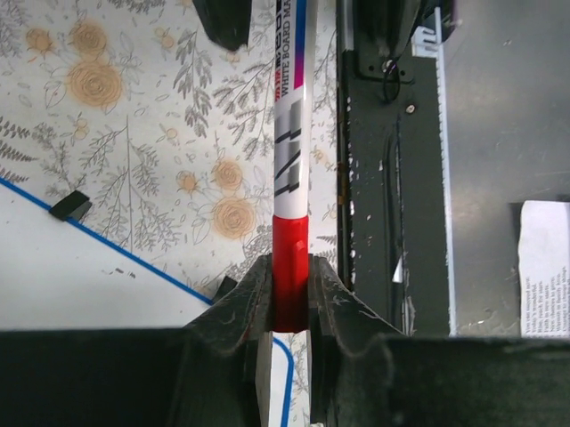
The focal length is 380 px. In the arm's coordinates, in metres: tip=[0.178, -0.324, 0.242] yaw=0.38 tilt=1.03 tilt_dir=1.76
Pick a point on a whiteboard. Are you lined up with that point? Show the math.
Whiteboard: pixel (22, 271)
Spot straight below the gripper: (225, 266)
Error right in the image ≈ -0.141 m
Error up in the image ≈ -0.004 m
Image right, in the arm's axes = (cos(yaw), sin(yaw)) = (cos(0.38), sin(0.38)) = (0.929, 0.371)
Image up, in the arm's axes = (-sin(yaw), cos(yaw)) = (-0.371, 0.929)
Move = error right · image right + error up · image up = -0.141 · (0.929, 0.371) + (-0.004) · (-0.371, 0.929) = (-0.130, -0.056) m
Target = tip + move = (0.178, -0.324) + (-0.130, -0.056) = (0.048, -0.380) m
Length of the move = √((-0.130)² + (-0.056)²) = 0.142 m
Lined up (within 0.02 m)? 0.142 ≥ 0.02, so no
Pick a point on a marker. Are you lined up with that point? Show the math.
Marker: pixel (297, 222)
Spot straight below the gripper: (225, 266)
Error right in the image ≈ -0.011 m (measured in the arm's xy plane; from this camera angle, the point appears right of the landing spot)
Error up in the image ≈ 0.013 m
Image right, in the arm's axes = (cos(yaw), sin(yaw)) = (cos(0.38), sin(0.38)) = (0.929, 0.371)
Image up, in the arm's axes = (-sin(yaw), cos(yaw)) = (-0.371, 0.929)
Move = error right · image right + error up · image up = -0.011 · (0.929, 0.371) + 0.013 · (-0.371, 0.929) = (-0.015, 0.008) m
Target = tip + move = (0.178, -0.324) + (-0.015, 0.008) = (0.163, -0.316) m
Length of the move = √((-0.015)² + 0.008²) = 0.017 m
Lined up (within 0.02 m)? 0.017 < 0.02, so yes
